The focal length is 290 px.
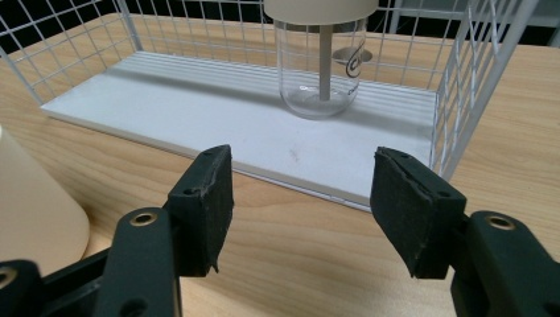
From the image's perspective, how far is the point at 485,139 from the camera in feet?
0.800

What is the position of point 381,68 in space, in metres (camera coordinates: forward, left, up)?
(0.344, -0.122, 0.109)

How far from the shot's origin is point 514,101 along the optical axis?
0.921ft

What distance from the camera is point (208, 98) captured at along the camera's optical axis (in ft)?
0.965

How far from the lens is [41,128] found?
0.311 m

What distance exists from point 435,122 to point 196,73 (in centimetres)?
25.9

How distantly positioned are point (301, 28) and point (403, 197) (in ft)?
0.495

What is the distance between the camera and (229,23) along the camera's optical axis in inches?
19.83

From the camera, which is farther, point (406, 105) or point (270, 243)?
point (406, 105)

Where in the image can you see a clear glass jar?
[321, 65]

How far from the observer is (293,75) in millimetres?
227

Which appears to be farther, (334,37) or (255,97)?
(255,97)

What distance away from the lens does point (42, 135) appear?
0.988 feet

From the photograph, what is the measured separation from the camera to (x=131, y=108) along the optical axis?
11.57 inches

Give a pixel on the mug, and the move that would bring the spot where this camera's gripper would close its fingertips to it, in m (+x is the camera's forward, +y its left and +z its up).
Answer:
(33, 211), offset (0.044, 0.144, -0.023)

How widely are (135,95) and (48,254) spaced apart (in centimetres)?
19.4

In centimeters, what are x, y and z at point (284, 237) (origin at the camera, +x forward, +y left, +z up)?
(19.2, -0.3, -5.3)

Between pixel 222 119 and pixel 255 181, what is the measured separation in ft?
0.241

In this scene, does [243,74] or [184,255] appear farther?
[243,74]
